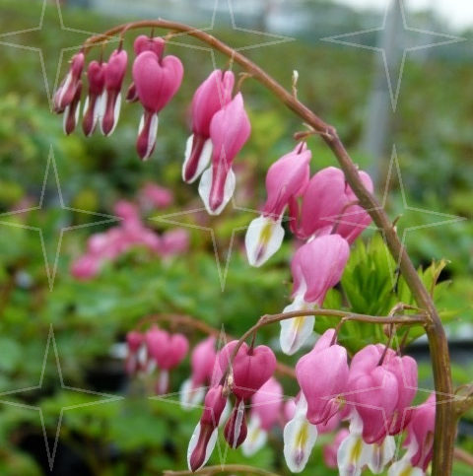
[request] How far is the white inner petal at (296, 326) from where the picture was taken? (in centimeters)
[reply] 36.2 centimeters.
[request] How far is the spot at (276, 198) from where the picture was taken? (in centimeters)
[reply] 38.3 centimeters.
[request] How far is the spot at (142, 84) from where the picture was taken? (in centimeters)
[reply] 39.0 centimeters.
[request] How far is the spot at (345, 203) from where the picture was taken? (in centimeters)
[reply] 38.6 centimeters.
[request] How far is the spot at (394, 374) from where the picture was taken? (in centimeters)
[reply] 35.2 centimeters.
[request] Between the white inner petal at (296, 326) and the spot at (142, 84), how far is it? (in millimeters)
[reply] 80 millimeters.
